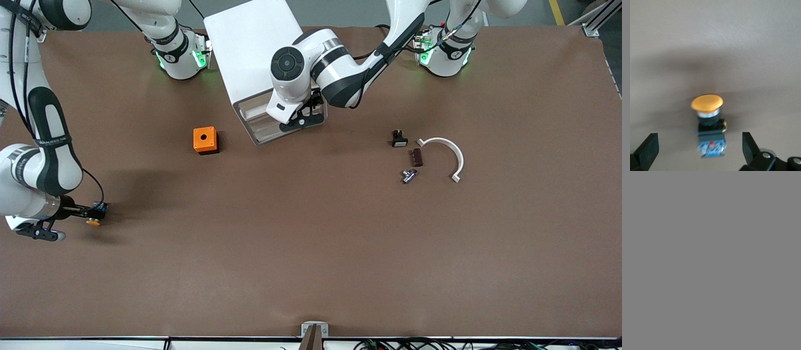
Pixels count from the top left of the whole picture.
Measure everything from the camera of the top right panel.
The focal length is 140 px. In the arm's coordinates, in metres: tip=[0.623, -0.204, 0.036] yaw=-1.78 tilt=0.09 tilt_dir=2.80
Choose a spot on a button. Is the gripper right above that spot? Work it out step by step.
Button: pixel (706, 102)
Where the gripper would land: (701, 124)
Gap right in the image ≈ 0.007 m
Gap up in the image ≈ 0.031 m
Image right, in the arm's axes = (cos(yaw), sin(yaw)) = (cos(-1.78), sin(-1.78)) = (-0.208, -0.978)
Image up, in the arm's axes = (-sin(yaw), cos(yaw)) = (0.978, -0.208)
Move = gap right × image right + gap up × image up = 0.007 × (-0.208, -0.978) + 0.031 × (0.978, -0.208) = (0.029, -0.013) m
Target = tip + move = (0.623, -0.204) + (0.029, -0.013) = (0.652, -0.217) m
Length of the move = √(0.029² + (-0.013)²) = 0.032 m
Lined up (within 0.02 m)? 0.032 ≥ 0.02, so no
